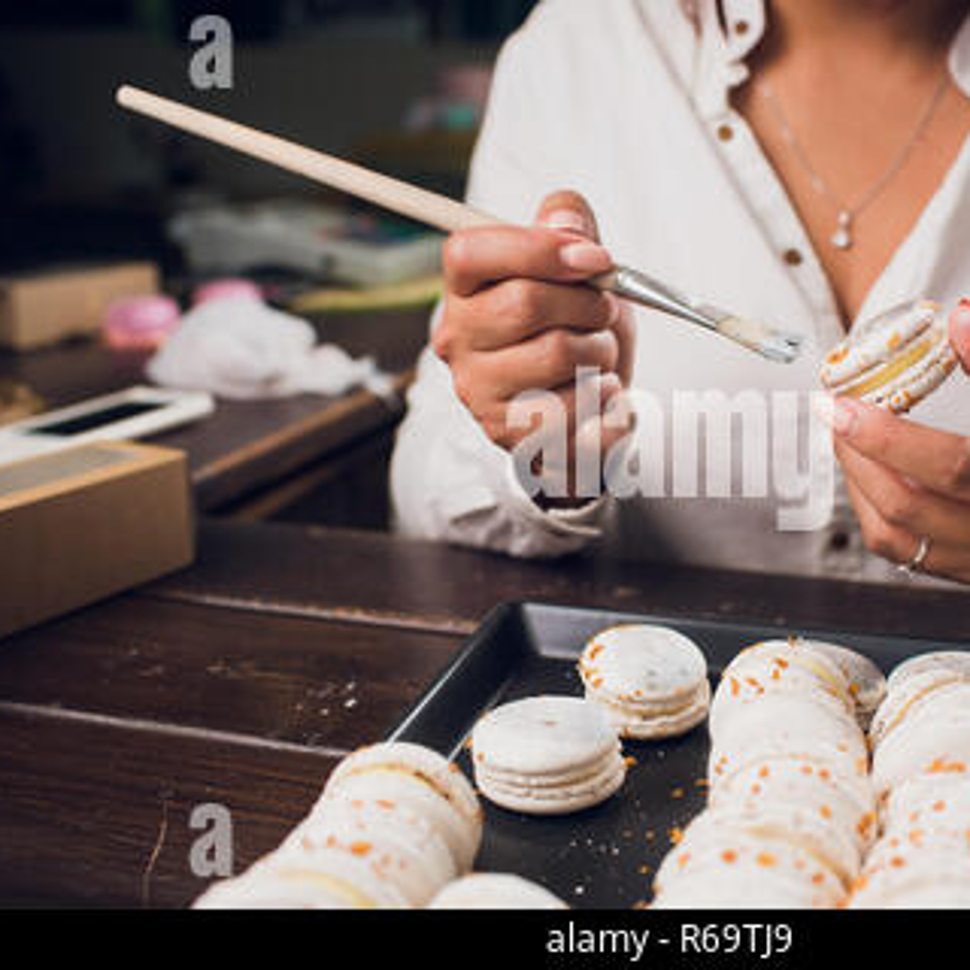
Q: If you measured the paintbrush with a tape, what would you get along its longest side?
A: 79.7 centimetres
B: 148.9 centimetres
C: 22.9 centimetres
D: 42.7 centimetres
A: C: 22.9 centimetres
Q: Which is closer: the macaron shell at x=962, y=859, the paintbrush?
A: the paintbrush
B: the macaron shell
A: B: the macaron shell
